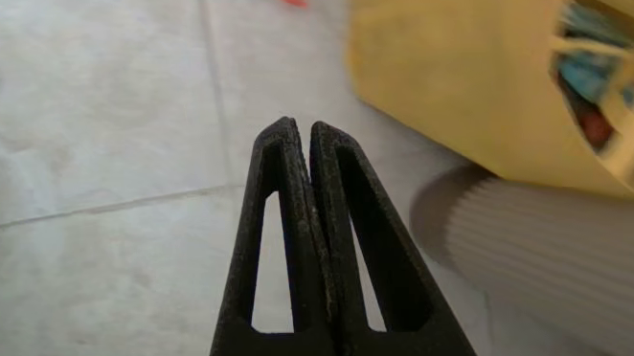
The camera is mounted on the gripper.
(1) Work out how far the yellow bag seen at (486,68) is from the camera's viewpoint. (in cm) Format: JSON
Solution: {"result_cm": 55.9}
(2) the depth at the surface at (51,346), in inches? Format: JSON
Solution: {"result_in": 25.8}
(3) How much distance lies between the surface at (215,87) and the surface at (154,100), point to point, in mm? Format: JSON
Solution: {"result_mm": 69}
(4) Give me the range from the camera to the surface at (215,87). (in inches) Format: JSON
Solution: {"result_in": 26.8}
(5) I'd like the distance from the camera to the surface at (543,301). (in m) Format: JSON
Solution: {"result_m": 0.570}
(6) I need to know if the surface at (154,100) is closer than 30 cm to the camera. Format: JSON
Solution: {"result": false}
